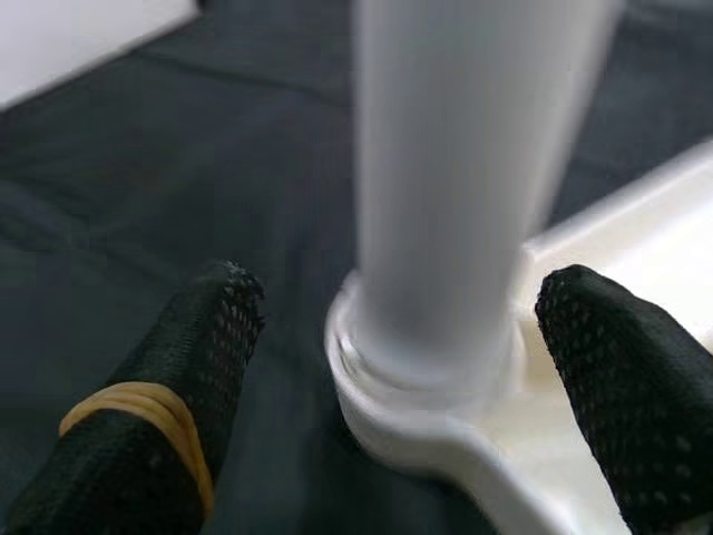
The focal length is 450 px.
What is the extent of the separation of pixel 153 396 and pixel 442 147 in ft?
0.206

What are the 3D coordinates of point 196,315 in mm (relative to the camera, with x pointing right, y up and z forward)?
(-27, -9, 74)

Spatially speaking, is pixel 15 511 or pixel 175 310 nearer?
pixel 15 511

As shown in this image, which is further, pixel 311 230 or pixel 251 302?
pixel 311 230

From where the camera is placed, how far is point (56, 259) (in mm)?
209

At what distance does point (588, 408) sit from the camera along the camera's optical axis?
0.259ft

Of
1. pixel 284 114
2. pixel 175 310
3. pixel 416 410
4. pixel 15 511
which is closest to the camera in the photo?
pixel 15 511

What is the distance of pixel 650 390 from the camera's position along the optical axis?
6.6 centimetres

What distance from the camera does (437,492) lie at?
0.142 meters

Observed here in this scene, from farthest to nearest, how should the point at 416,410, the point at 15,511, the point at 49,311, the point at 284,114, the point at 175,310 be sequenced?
the point at 284,114 > the point at 49,311 > the point at 416,410 > the point at 175,310 > the point at 15,511

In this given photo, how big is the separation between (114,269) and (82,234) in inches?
1.32

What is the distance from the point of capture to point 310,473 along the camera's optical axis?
14.4 centimetres

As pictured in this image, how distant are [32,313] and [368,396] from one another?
0.500 ft

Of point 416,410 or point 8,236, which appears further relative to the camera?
point 8,236

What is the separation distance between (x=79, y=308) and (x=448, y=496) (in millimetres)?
163

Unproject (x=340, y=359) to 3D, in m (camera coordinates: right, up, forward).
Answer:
(-0.006, -0.028, 0.128)

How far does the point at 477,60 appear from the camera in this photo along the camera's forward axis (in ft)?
0.243

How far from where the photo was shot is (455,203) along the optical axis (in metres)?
0.090

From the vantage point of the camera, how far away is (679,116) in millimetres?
302

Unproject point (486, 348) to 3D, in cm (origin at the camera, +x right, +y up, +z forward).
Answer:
(3.4, -2.4, 12.4)

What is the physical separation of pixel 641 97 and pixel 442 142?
0.314 meters

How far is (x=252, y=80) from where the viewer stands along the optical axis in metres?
0.345

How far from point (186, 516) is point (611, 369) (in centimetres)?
6.8
